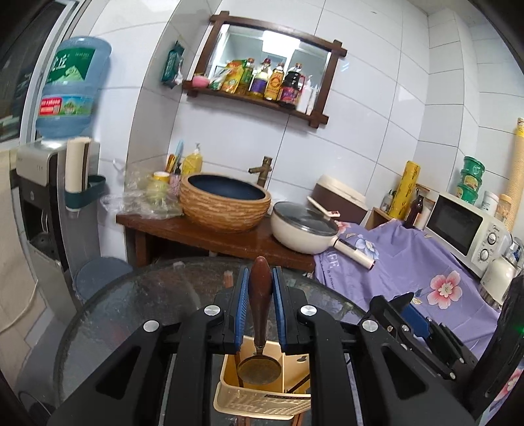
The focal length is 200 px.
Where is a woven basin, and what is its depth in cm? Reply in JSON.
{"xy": [219, 203], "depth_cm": 66.0}
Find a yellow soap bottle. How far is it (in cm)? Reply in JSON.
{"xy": [192, 164], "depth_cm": 94.7}
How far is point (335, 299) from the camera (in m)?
0.559
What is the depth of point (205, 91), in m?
0.818
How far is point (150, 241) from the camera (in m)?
0.730
